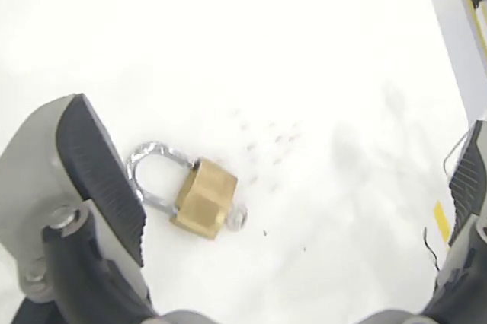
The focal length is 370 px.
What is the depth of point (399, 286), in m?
0.43
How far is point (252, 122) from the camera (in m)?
0.29
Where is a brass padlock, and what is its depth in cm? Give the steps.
Position in the image: (205, 207)
Endpoints: (173, 223), (199, 158)
Span in pixels = sqrt((199 - 173)^2 + (223 - 158)^2) = 70 px
Physical span: about 4.4 cm
Distance from the camera = focal length * physical span / span in pixels = 370 * 4.4 / 70 = 23.3 cm
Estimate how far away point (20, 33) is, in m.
0.19
